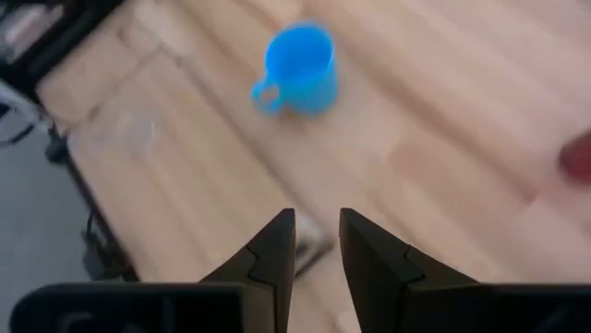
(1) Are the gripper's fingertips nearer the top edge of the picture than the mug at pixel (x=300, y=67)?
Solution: no
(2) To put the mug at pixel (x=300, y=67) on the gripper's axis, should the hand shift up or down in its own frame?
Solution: up
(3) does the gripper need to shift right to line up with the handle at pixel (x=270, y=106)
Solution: no
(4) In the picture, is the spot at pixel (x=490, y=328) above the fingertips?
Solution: no
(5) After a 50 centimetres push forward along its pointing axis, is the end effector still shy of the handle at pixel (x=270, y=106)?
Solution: no
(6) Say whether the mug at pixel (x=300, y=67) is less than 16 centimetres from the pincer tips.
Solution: no
